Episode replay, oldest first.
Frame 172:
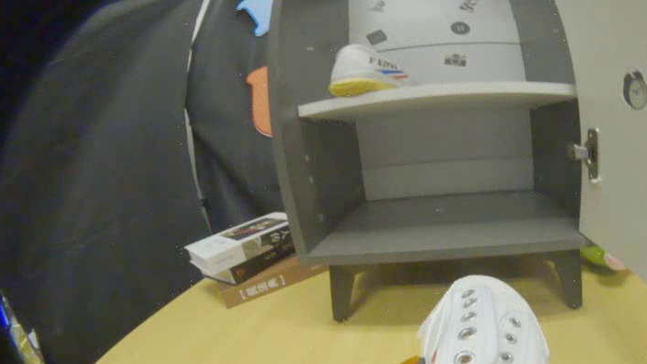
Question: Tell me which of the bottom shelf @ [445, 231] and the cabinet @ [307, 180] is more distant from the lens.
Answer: That's the cabinet.

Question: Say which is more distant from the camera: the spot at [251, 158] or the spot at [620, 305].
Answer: The spot at [251, 158] is further.

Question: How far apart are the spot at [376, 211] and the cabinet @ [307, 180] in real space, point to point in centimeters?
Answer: The distance is about 15.1 centimetres.

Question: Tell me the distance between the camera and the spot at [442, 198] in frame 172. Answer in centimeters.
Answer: 47.1 centimetres, roughly.

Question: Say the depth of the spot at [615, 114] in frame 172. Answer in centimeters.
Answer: I'd say 15.8 centimetres.

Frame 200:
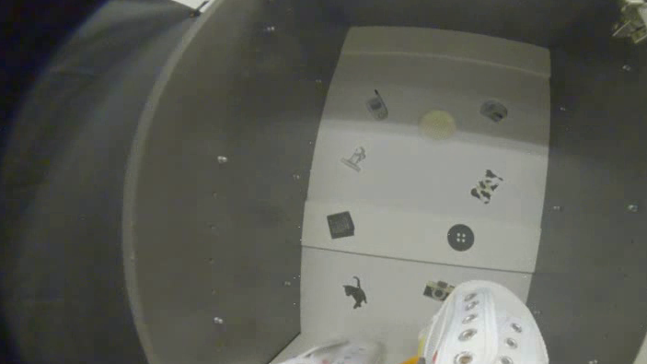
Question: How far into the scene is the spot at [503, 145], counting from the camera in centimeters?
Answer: The spot at [503, 145] sits about 37.7 centimetres away.

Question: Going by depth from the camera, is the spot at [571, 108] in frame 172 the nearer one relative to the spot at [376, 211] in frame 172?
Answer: Yes

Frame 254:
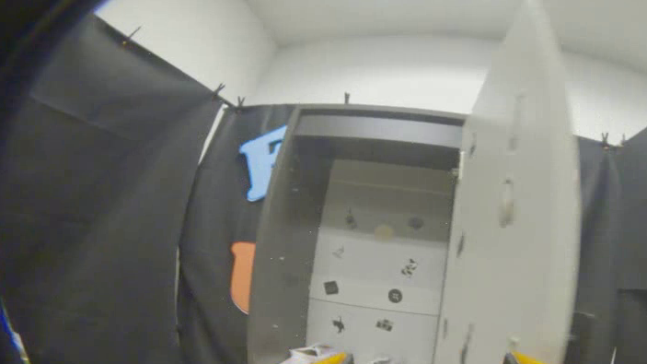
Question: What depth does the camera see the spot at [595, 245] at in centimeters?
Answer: The depth is 77.5 centimetres.

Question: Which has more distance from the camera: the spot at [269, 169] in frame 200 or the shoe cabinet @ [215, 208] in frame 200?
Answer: the spot at [269, 169] in frame 200

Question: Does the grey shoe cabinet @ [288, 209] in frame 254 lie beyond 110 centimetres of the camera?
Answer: No

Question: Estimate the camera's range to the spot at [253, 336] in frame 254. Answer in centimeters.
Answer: It's about 49.0 centimetres away.

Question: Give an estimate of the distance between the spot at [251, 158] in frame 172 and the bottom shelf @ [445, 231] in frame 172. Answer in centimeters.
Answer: Around 80.5 centimetres, point to point.

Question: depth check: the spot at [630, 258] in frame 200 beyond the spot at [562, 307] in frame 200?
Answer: No

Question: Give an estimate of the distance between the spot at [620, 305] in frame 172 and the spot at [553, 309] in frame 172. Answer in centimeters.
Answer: Looks like 10.6 centimetres.

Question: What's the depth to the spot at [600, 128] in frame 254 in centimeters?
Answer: The depth is 97.1 centimetres.

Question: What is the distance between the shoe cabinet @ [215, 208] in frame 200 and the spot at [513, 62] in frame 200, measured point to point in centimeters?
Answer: Best guess: 48.7 centimetres.

